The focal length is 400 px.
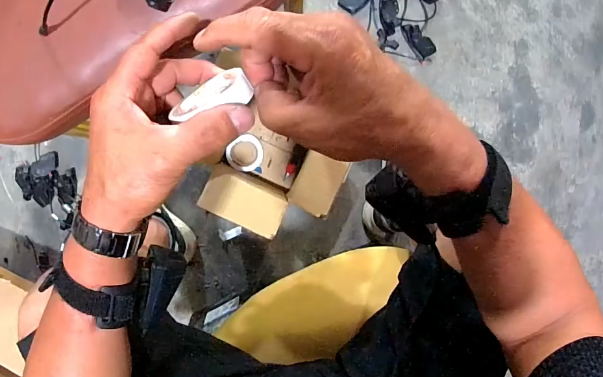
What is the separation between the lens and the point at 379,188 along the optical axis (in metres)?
0.30

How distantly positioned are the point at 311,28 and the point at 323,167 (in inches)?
18.43

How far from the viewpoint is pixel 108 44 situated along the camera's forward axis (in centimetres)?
29.0

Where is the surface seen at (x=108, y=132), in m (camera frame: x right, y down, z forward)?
(-0.114, -0.034, 0.216)

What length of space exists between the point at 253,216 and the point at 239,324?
0.19 m

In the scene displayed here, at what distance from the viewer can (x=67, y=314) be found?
23.8cm

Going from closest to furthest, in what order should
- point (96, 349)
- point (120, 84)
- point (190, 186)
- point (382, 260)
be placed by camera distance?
point (120, 84), point (96, 349), point (382, 260), point (190, 186)

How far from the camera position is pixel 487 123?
806mm

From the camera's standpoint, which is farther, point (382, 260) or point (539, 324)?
point (382, 260)

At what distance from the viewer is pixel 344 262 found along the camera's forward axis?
1.880 ft

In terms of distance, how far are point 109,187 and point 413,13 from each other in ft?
2.36

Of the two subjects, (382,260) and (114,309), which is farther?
(382,260)

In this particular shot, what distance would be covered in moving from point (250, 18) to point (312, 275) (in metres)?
0.43

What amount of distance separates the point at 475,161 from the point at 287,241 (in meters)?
0.59

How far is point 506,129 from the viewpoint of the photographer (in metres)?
0.81

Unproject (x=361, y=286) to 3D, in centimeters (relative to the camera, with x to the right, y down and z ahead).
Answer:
(8.5, 13.4, 53.9)

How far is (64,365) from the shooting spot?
0.23 m

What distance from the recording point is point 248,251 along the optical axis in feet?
2.63

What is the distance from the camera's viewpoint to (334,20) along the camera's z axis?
0.21 metres

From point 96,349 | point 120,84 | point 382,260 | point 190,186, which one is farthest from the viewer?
point 190,186

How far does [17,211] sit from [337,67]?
87.9cm

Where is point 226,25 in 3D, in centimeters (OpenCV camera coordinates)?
(-4.0, -9.3, 21.0)

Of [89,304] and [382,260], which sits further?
[382,260]
